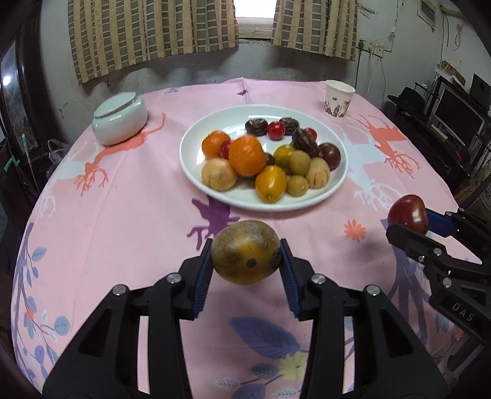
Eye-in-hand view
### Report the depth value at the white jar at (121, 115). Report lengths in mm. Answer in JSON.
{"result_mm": 297}

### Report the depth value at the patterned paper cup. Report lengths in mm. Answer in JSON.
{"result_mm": 327}

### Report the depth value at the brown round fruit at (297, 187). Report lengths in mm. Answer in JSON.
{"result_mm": 217}

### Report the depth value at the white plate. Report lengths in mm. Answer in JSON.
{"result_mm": 337}

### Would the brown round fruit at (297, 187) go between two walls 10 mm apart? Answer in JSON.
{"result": false}

